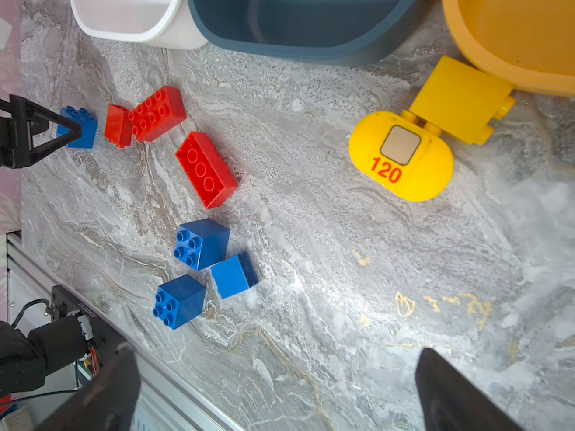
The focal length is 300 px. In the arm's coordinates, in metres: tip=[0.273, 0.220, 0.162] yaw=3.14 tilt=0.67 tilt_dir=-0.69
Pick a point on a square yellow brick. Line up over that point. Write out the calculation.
Square yellow brick: pixel (463, 96)
Going straight down, the gripper lands at: (375, 257)
Gap right in the picture ≈ 0.052 m
Gap up in the picture ≈ 0.097 m
Picture right, in the arm's axes = (cos(yaw), sin(yaw)) = (cos(3.14), sin(3.14)) = (-1.000, 0.002)
Picture up, in the arm's axes = (-sin(yaw), cos(yaw)) = (-0.002, -1.000)
Move = gap right * picture right + gap up * picture up = 0.052 * (-1.000, 0.002) + 0.097 * (-0.002, -1.000) = (-0.052, -0.097) m
Target = tip + move = (0.273, 0.220) + (-0.052, -0.097) = (0.221, 0.123) m
Distance to move = sqrt((-0.052)^2 + (-0.097)^2) = 0.110 m
Lined up already (within 0.02 m)? 0.110 >= 0.02, so no
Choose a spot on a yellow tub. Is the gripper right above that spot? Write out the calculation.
Yellow tub: pixel (553, 21)
Going straight down, the gripper lands at: (375, 257)
Gap right in the picture ≈ 0.094 m
Gap up in the picture ≈ 0.135 m
Picture right, in the arm's axes = (cos(yaw), sin(yaw)) = (cos(3.14), sin(3.14)) = (-1.000, 0.002)
Picture up, in the arm's axes = (-sin(yaw), cos(yaw)) = (-0.002, -1.000)
Move = gap right * picture right + gap up * picture up = 0.094 * (-1.000, 0.002) + 0.135 * (-0.002, -1.000) = (-0.094, -0.135) m
Target = tip + move = (0.273, 0.220) + (-0.094, -0.135) = (0.179, 0.085) m
Distance to move = sqrt((-0.094)^2 + (-0.135)^2) = 0.165 m
Lined up (within 0.02 m)? 0.165 >= 0.02, so no
